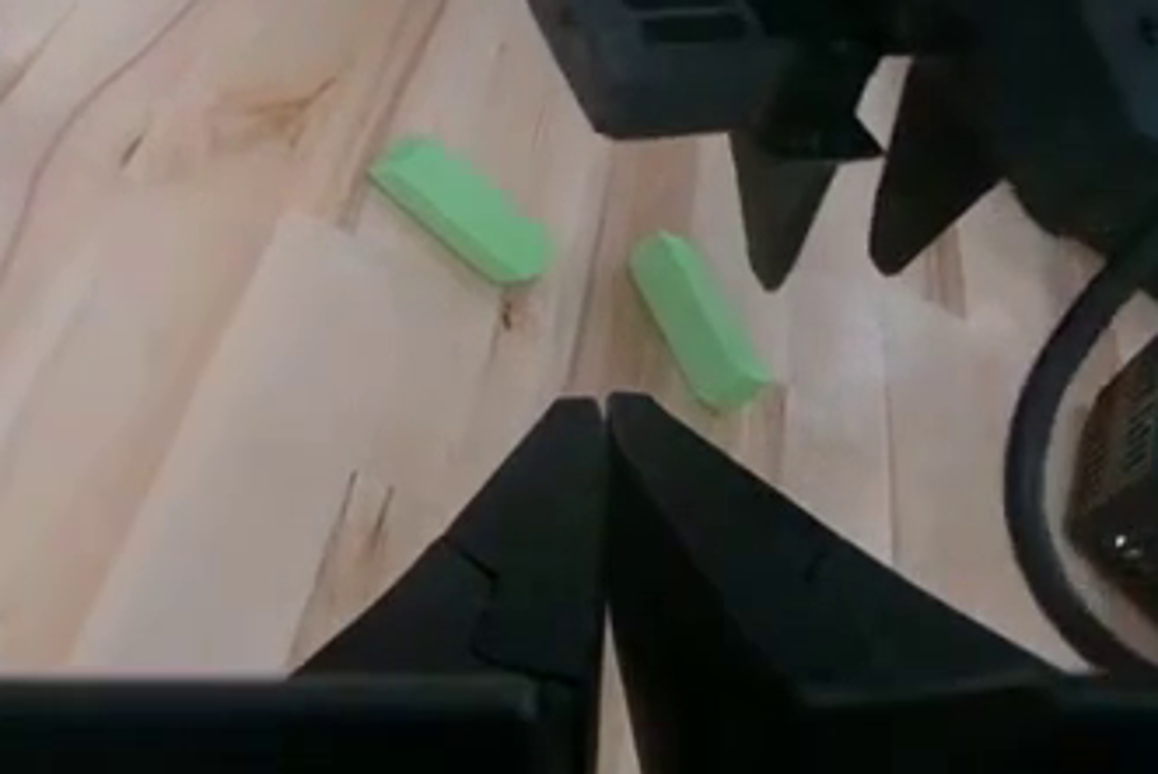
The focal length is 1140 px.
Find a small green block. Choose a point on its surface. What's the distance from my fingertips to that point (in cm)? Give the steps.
Where the fingertips would meet: pixel (612, 439), depth ≈ 11.0 cm
Small green block: pixel (467, 211), depth ≈ 35.0 cm
Ahead = object depth - fingertip depth = 35.0 - 11.0 = 24.0 cm
Right of the fingertips ≈ -2.2 cm
Down from the fingertips ≈ -2.8 cm
Total distance = √(ahead² + right² + down²) = √(24.0² + (-2.2)² + (-2.8)²) = 24.3 cm
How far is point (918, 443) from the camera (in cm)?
40.3
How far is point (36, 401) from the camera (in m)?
0.26
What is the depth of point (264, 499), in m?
0.27
